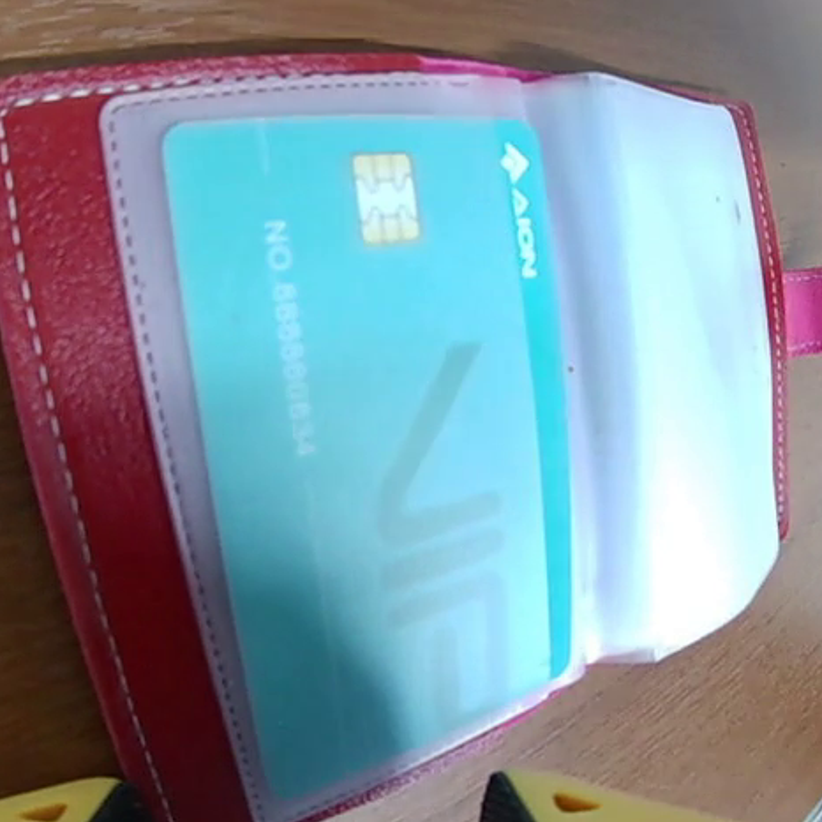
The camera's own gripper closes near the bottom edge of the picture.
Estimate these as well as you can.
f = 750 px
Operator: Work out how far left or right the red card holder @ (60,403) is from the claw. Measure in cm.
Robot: Just about 2.9 centimeters left.
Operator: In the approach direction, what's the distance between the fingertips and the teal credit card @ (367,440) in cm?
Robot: 1.9 centimeters from the fingertips.
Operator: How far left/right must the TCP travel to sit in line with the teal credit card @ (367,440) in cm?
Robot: My estimate is 0.3 centimeters right.
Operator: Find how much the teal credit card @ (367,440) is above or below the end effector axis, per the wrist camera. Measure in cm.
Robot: It's 4.3 centimeters up.
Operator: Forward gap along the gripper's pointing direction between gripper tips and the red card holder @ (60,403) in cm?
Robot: 0.8 centimeters or so.
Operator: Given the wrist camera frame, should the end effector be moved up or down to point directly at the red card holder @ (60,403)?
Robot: Up in the wrist-cam view.
